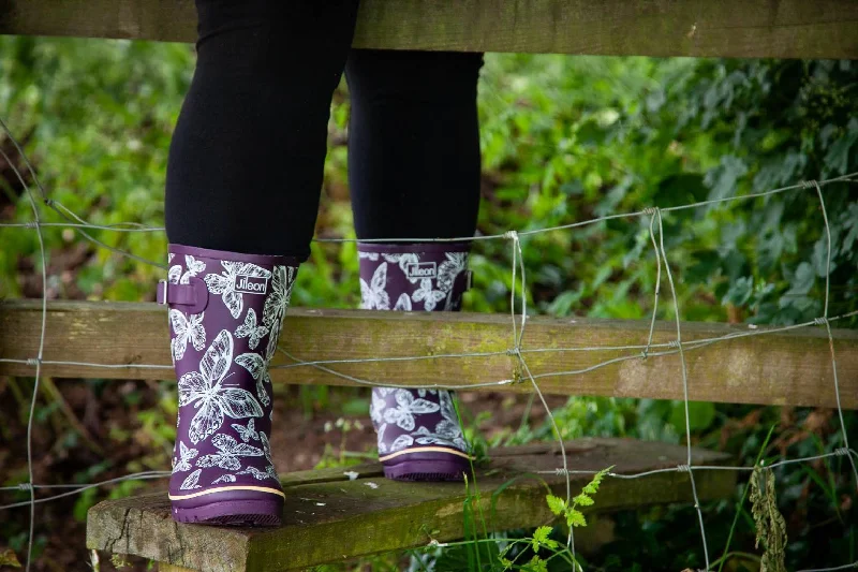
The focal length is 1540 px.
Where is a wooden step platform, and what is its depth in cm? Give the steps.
Pixel: (398, 509)
Endpoints: (92, 546), (725, 460)
Size in pixels = √((725 - 92)² + (546 - 460)²) = 639 px
True size ≈ 75.3 cm
Distance from the camera = focal length × true size / size in pixels = 1540 × 75.3 / 639 = 181.5 cm
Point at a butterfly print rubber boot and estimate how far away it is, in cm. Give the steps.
Pixel: (224, 382)
Endpoints: (222, 251), (224, 524)
Size in pixels = √((224 - 222)² + (524 - 251)²) = 273 px
True size ≈ 29.3 cm
Distance from the camera = focal length × true size / size in pixels = 1540 × 29.3 / 273 = 165.3 cm
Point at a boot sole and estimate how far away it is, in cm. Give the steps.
Pixel: (231, 509)
Endpoints: (171, 511), (282, 508)
Size in pixels = √((282 - 171)² + (511 - 508)²) = 111 px
True size ≈ 11.9 cm
Distance from the camera = focal length × true size / size in pixels = 1540 × 11.9 / 111 = 165.1 cm
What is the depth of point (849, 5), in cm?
175.7
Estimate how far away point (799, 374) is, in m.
1.837
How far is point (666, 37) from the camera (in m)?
1.770
